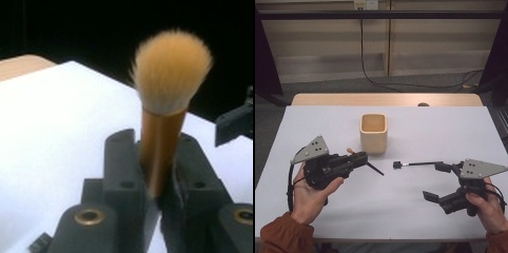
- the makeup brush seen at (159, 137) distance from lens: 79 mm.
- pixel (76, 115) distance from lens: 514 mm.
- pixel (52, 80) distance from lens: 595 mm.
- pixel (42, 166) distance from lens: 393 mm.
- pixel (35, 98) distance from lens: 527 mm.
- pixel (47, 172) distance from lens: 385 mm.
